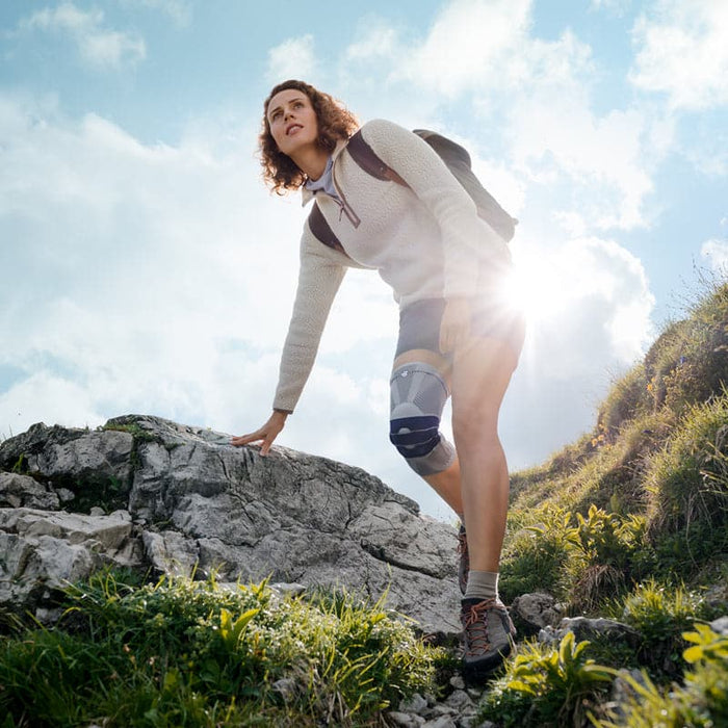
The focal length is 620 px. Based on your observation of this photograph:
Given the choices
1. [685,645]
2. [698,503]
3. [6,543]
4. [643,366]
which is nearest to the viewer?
[685,645]

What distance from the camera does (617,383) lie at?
9.11 metres

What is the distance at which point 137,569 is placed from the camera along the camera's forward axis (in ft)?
11.4

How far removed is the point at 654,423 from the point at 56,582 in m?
5.07

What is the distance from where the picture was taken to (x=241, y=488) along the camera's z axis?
175 inches

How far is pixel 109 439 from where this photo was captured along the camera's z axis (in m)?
4.46

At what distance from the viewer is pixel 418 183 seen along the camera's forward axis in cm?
381

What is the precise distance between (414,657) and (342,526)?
65.6 inches

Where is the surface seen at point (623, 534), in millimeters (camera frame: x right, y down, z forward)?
(1703, 1116, 4062)

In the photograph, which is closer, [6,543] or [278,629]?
[278,629]

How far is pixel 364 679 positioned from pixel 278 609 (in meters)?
0.49

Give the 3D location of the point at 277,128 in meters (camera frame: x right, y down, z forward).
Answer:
(-0.65, -1.76, 4.62)

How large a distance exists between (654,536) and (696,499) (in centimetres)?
36

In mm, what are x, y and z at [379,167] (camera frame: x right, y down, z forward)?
(99, -1282, 4047)

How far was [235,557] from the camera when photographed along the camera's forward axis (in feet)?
13.0

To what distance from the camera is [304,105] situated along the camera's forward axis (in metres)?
4.58

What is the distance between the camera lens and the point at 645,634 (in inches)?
99.7

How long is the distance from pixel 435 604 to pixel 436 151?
10.2 ft

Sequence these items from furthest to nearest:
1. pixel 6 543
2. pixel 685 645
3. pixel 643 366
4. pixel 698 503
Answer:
pixel 643 366 > pixel 698 503 > pixel 6 543 > pixel 685 645

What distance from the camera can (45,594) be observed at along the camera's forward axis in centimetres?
294

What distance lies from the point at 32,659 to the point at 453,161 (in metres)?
3.70

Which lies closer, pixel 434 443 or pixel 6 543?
pixel 6 543
